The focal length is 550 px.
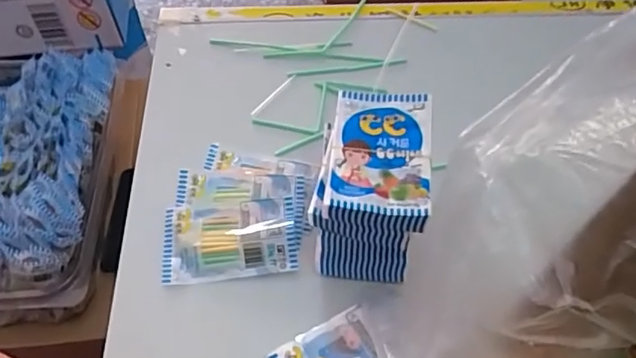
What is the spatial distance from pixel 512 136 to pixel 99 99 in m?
0.524

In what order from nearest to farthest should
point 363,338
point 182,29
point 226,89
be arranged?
point 363,338 → point 226,89 → point 182,29

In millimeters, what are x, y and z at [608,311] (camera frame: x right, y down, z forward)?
(112, 51, 212)

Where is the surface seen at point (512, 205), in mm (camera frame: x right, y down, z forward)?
(82, 11, 232)

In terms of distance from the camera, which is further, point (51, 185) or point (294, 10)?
point (294, 10)

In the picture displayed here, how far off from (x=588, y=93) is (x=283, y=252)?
0.255 metres

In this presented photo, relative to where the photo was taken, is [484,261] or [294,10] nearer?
[484,261]

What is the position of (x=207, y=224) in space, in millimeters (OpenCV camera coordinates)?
(-87, 36, 436)

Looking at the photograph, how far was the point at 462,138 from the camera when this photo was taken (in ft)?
0.814

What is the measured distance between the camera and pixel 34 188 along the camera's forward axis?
0.548 meters

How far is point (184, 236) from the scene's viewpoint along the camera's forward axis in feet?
1.422

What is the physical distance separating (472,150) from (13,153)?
1.775 ft

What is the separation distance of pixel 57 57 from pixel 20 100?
0.238 feet

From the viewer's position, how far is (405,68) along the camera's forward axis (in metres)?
0.572

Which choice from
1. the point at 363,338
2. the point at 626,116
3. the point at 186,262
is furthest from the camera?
the point at 186,262

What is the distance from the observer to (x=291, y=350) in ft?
1.234

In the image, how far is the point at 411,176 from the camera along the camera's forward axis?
37.3cm

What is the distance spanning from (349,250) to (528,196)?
195 mm

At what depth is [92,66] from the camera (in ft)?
2.236

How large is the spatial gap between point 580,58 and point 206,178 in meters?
0.311

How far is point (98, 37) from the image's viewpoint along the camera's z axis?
0.797m

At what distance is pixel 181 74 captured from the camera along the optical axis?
55.8 cm
